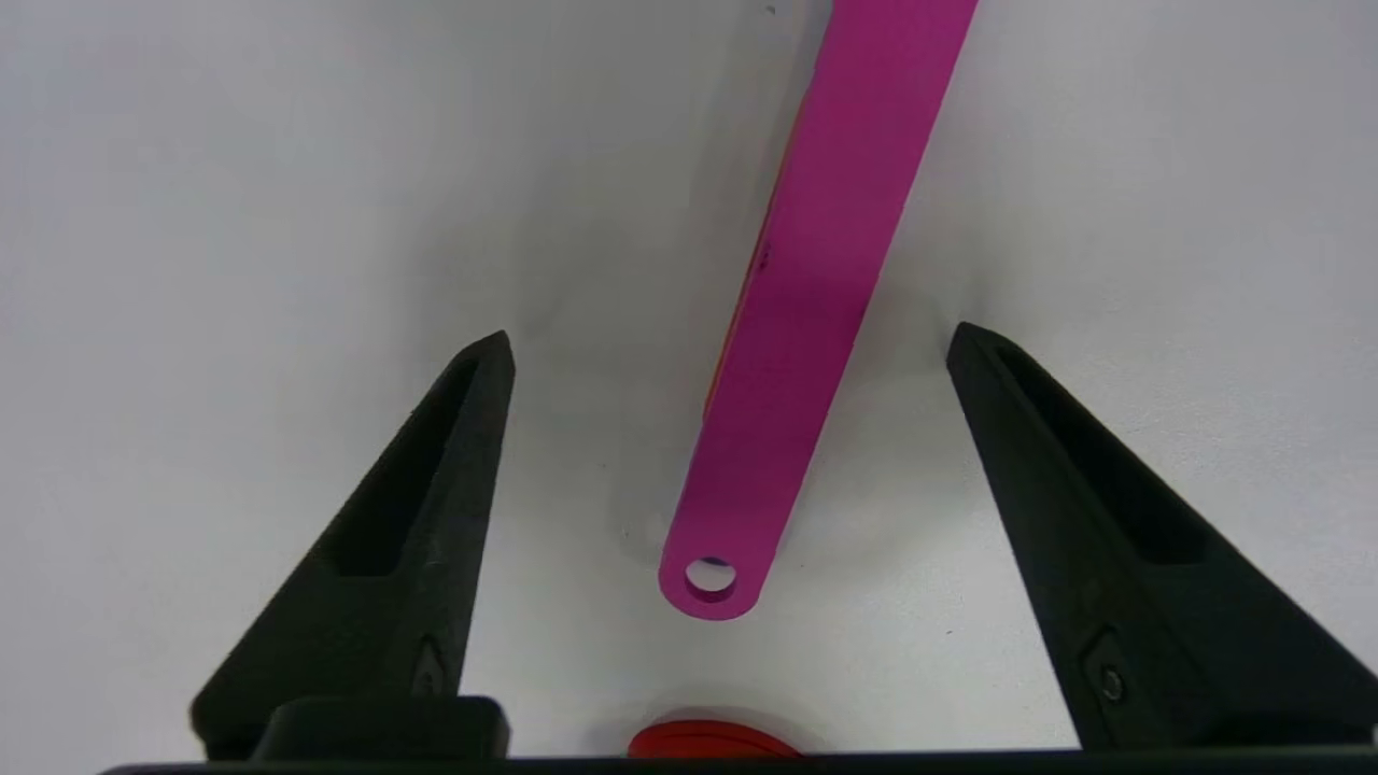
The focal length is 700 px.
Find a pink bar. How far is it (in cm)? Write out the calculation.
Location: (802, 324)
Endpoints: (746, 277), (863, 318)
Apparent size = √((863 - 746)² + (318 - 277)²) = 124 px
Actual size ≈ 2.1 cm
Depth = focal length × actual size / apparent size = 700 × 2.1 / 124 = 11.9 cm
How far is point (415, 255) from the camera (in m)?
0.13
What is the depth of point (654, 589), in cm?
14.5
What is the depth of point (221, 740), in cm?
6.1
